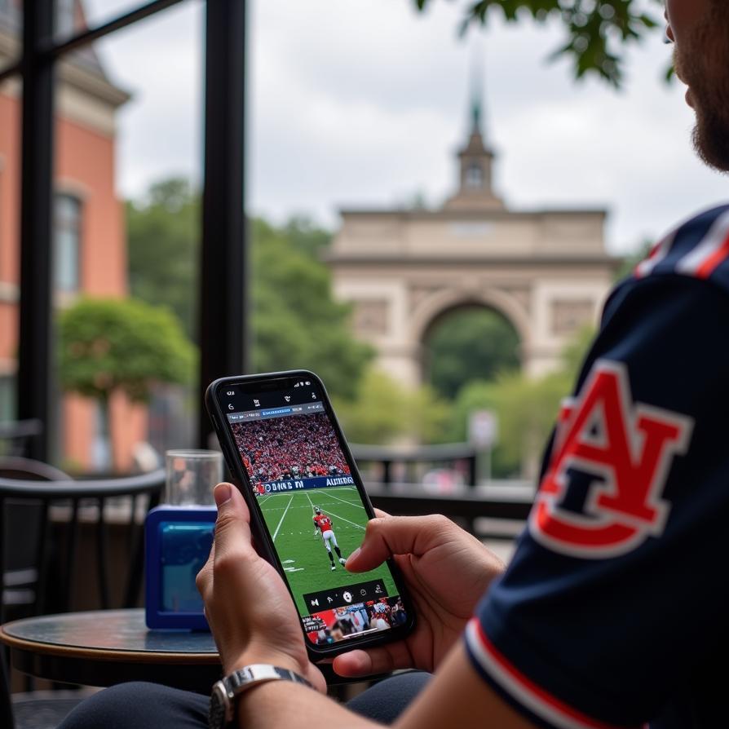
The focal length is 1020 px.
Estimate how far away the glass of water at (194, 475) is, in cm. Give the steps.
Edges: (166, 478), (223, 478)
Actual size ≈ 9.1 cm
Size in the image = 223 - 166 = 57 px
Distance = focal length × actual size / size in the image = 1020 × 9.1 / 57 = 162.8 cm
